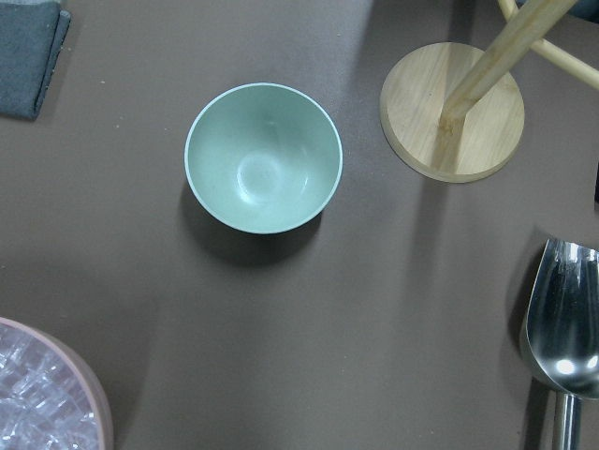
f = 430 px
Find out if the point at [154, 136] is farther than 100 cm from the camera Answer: No
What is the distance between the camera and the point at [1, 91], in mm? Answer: 412
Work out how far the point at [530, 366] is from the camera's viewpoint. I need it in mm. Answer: 371
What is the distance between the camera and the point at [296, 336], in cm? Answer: 39
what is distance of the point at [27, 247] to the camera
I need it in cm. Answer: 40
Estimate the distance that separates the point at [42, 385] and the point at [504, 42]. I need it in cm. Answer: 43
